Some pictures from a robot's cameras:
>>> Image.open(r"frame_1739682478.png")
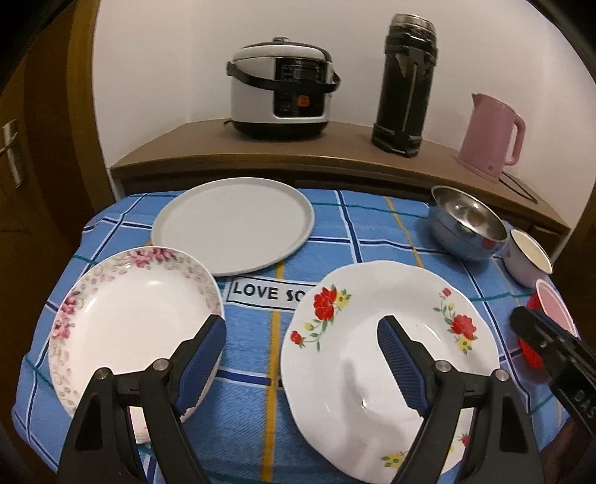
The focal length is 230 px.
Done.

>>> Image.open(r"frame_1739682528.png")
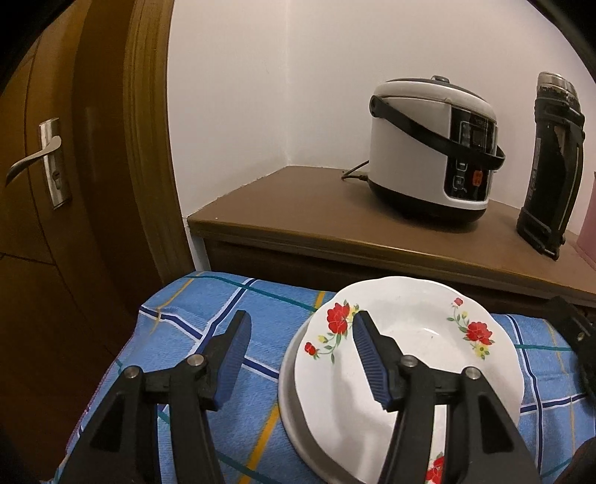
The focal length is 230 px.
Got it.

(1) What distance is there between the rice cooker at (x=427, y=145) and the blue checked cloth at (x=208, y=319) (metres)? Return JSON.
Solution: {"value_m": 0.299}
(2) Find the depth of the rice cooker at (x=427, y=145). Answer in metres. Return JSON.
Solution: {"value_m": 0.214}
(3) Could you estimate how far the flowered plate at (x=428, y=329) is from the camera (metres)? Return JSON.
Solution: {"value_m": 0.174}
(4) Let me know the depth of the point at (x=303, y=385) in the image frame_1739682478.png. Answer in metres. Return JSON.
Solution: {"value_m": 0.120}
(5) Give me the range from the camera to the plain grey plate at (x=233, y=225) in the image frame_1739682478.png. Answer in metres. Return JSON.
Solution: {"value_m": 0.259}
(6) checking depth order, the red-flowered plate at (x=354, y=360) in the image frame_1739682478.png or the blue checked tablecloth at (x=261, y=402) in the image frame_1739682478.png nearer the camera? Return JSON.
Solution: {"value": "blue checked tablecloth"}
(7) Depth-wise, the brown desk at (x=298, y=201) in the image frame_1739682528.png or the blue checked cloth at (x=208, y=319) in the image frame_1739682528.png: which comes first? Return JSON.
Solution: {"value": "blue checked cloth"}
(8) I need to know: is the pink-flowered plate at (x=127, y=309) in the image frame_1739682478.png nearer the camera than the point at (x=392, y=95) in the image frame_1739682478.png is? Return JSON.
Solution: {"value": true}
